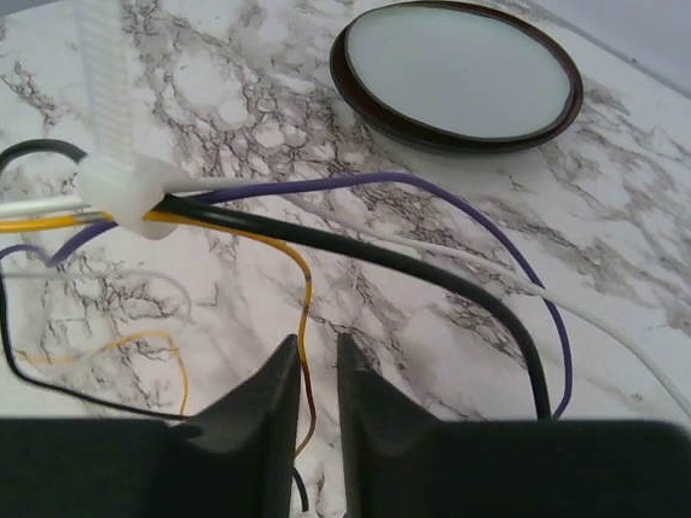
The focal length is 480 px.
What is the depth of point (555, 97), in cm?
37.2
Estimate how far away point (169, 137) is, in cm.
36.6
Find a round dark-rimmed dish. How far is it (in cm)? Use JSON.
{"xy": [414, 132], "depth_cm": 34.1}
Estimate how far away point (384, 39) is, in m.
0.405
